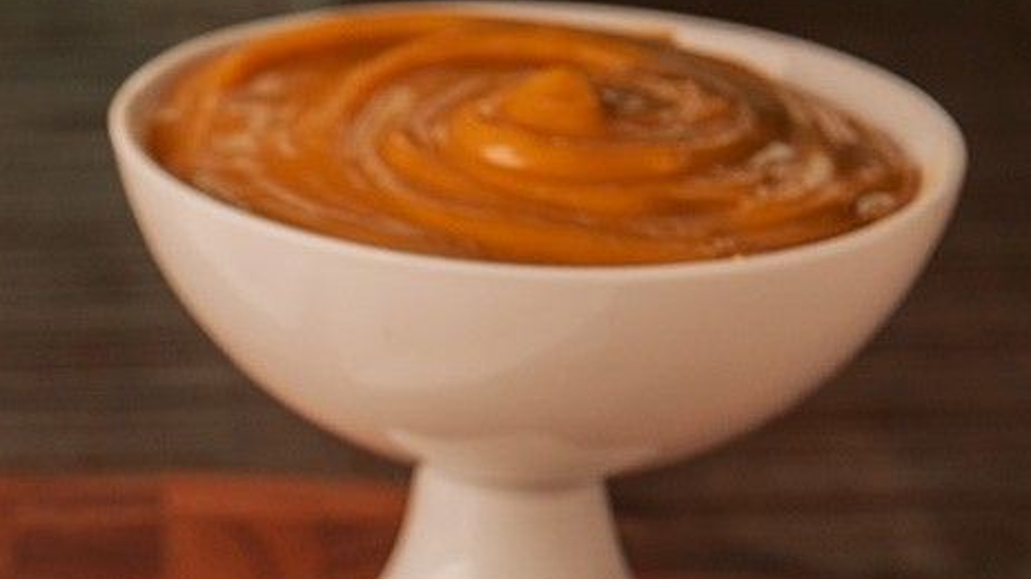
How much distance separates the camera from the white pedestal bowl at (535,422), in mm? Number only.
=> 832
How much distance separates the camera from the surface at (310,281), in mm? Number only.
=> 818
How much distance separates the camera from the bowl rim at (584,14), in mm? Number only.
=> 903
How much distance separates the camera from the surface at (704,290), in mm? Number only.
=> 805
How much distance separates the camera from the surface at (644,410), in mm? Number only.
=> 827
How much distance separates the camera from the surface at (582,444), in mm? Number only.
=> 840
